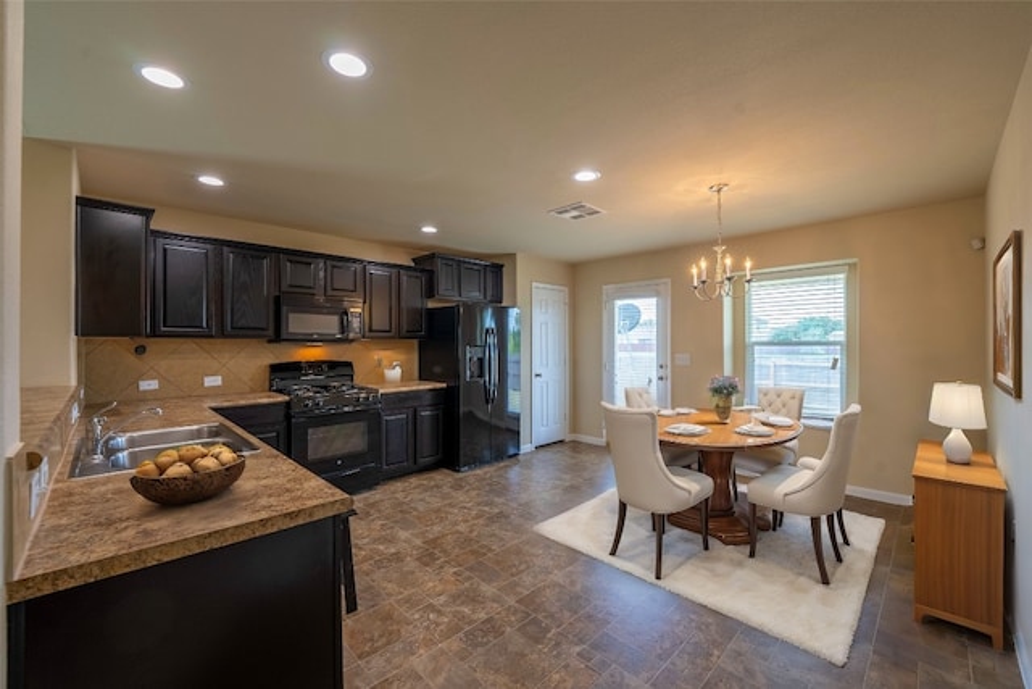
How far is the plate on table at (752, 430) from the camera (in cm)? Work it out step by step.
Edge pixels: (735, 428), (774, 433)
True size: about 27.0 cm
Size in the image = sqrt((774 - 735)^2 + (433 - 428)^2) = 39 px
Focal length: about 440 px
Distance from the camera = focal length * true size / size in the image = 440 * 27.0 / 39 = 304.6 cm
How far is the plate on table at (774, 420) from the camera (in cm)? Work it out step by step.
Edge pixels: (753, 415), (796, 423)
True size: about 33.1 cm
Size in the image = sqrt((796 - 753)^2 + (423 - 415)^2) = 44 px
Distance from the camera = focal length * true size / size in the image = 440 * 33.1 / 44 = 331.0 cm
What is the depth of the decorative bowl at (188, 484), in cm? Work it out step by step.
Edge pixels: (130, 485), (245, 466)
True size: about 33.1 cm
Size in the image = sqrt((245 - 130)^2 + (485 - 466)^2) = 117 px
Distance from the camera = focal length * true size / size in the image = 440 * 33.1 / 117 = 124.5 cm
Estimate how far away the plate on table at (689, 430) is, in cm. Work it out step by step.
Edge pixels: (665, 429), (708, 431)
True size: about 30.2 cm
Size in the image = sqrt((708 - 665)^2 + (431 - 429)^2) = 43 px
Distance from the camera = focal length * true size / size in the image = 440 * 30.2 / 43 = 309.0 cm
